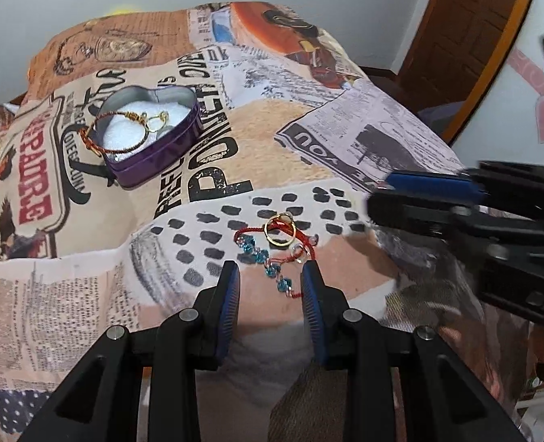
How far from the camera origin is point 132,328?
10.6 cm

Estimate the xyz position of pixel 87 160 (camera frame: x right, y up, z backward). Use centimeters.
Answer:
(-18.3, 5.7, -19.0)

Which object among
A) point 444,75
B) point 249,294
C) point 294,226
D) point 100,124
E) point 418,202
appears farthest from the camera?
point 444,75

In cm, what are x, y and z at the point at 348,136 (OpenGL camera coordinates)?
(8.2, 9.0, -24.6)

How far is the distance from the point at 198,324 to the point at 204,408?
46 millimetres

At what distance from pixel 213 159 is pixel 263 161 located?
0.037 meters

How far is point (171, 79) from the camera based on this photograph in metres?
0.250

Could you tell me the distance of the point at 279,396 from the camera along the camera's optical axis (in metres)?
0.087

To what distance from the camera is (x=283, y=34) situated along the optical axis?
485 mm

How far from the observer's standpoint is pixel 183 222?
14.2 cm

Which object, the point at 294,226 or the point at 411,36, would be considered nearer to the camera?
the point at 294,226

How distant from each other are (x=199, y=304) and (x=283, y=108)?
19.8 cm

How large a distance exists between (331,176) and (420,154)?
0.179m

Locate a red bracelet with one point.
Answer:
(275, 247)

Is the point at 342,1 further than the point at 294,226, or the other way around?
the point at 342,1

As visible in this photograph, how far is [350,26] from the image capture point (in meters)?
1.279

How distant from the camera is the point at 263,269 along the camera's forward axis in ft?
0.436

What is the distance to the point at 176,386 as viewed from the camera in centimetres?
5.0
